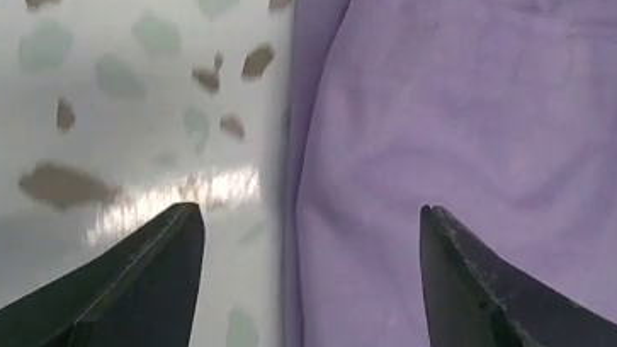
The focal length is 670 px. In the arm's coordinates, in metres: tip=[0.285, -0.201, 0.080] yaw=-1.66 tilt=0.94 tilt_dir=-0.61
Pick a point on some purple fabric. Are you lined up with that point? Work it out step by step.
Purple fabric: at (488, 68)
Where the gripper would land if it went straight down: (185, 174)
Gap right in the image ≈ 0.130 m
Gap up in the image ≈ 0.034 m
Image right, in the arm's axes = (cos(yaw), sin(yaw)) = (cos(-1.66), sin(-1.66)) = (-0.089, -0.996)
Image up, in the arm's axes = (-sin(yaw), cos(yaw)) = (0.996, -0.089)
Move = gap right * image right + gap up * image up = 0.130 * (-0.089, -0.996) + 0.034 * (0.996, -0.089) = (0.022, -0.133) m
Goal = tip + move = (0.285, -0.201) + (0.022, -0.133) = (0.307, -0.334) m
Distance to move = sqrt(0.022^2 + (-0.133)^2) = 0.135 m
Lined up (within 0.02 m)? 0.135 >= 0.02, so no
